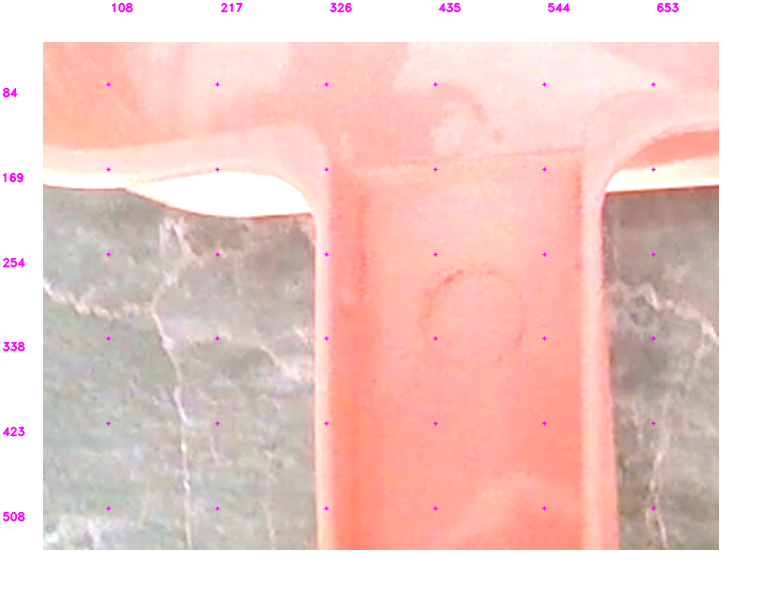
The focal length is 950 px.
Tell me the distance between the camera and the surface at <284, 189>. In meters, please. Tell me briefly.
I'd say 0.096 m.
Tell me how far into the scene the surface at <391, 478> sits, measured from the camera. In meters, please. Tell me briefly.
Roughly 0.089 m.
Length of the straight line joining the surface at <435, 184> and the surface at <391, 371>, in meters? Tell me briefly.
About 0.019 m, straight-line.
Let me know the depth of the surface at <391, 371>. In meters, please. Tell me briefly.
Roughly 0.092 m.
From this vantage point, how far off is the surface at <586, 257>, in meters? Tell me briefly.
0.082 m, roughly.
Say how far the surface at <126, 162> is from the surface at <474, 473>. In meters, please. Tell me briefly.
~0.044 m
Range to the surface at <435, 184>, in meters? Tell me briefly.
Roughly 0.094 m.
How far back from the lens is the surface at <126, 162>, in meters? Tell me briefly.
It's roughly 0.094 m from the lens.
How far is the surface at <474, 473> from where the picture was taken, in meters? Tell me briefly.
Somewhere near 0.088 m.
